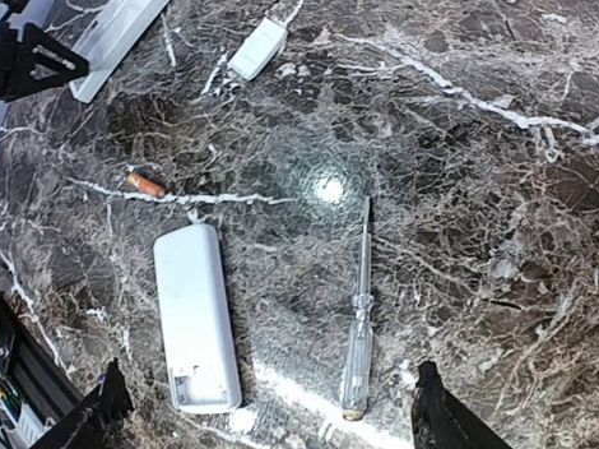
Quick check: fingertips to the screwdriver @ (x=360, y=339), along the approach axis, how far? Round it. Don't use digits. Eleven centimetres
